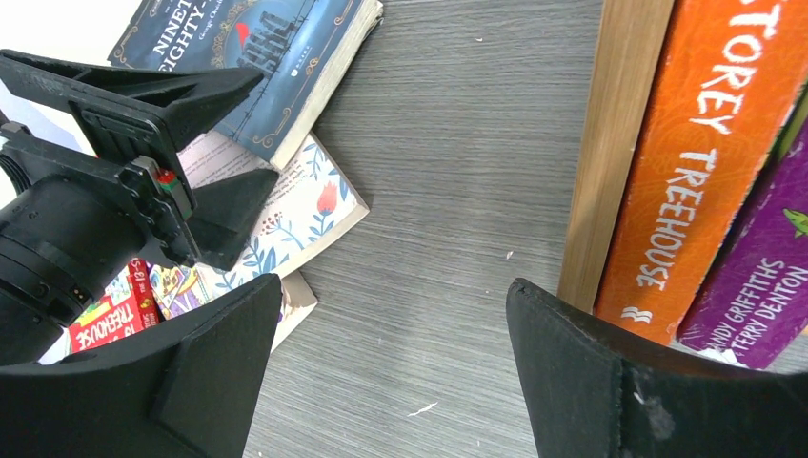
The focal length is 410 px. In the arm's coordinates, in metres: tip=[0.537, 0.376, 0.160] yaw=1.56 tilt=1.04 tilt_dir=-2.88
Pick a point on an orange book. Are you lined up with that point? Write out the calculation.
Orange book: at (733, 57)
Spot straight below the gripper: (480, 280)
Offset right in the picture: about 0.091 m
Offset up in the picture: about 0.042 m
Picture right, in the arm's axes = (cos(yaw), sin(yaw)) = (cos(1.56), sin(1.56)) = (0.011, 1.000)
Picture up, in the arm's axes = (-sin(yaw), cos(yaw)) = (-1.000, 0.011)
Move = offset right * picture right + offset up * picture up = 0.091 * (0.011, 1.000) + 0.042 * (-1.000, 0.011) = (-0.041, 0.091) m
Goal = tip + move = (0.537, 0.376) + (-0.041, 0.091) = (0.496, 0.467) m
Length of the move = sqrt((-0.041)^2 + 0.091^2) = 0.100 m
Lined up (within 0.02 m)? 0.100 >= 0.02, so no
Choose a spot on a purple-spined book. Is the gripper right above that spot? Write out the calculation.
Purple-spined book: at (747, 317)
Spot straight below the gripper: (480, 280)
Offset right in the picture: about 0.104 m
Offset up in the picture: about -0.009 m
Picture right, in the arm's axes = (cos(yaw), sin(yaw)) = (cos(1.56), sin(1.56)) = (0.011, 1.000)
Picture up, in the arm's axes = (-sin(yaw), cos(yaw)) = (-1.000, 0.011)
Move = offset right * picture right + offset up * picture up = 0.104 * (0.011, 1.000) + (-0.009) * (-1.000, 0.011) = (0.010, 0.104) m
Goal = tip + move = (0.537, 0.376) + (0.010, 0.104) = (0.547, 0.480) m
Length of the move = sqrt(0.010^2 + 0.104^2) = 0.104 m
Lined up (within 0.02 m)? 0.104 >= 0.02, so no
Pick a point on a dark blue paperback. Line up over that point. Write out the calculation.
Dark blue paperback: at (186, 35)
Spot straight below the gripper: (480, 280)
Offset right in the picture: about -0.223 m
Offset up in the picture: about 0.199 m
Picture right, in the arm's axes = (cos(yaw), sin(yaw)) = (cos(1.56), sin(1.56)) = (0.011, 1.000)
Picture up, in the arm's axes = (-sin(yaw), cos(yaw)) = (-1.000, 0.011)
Move = offset right * picture right + offset up * picture up = -0.223 * (0.011, 1.000) + 0.199 * (-1.000, 0.011) = (-0.201, -0.221) m
Goal = tip + move = (0.537, 0.376) + (-0.201, -0.221) = (0.336, 0.155) m
Length of the move = sqrt((-0.201)^2 + (-0.221)^2) = 0.299 m
Lined up before the move (within 0.02 m)? 0.299 >= 0.02, so no
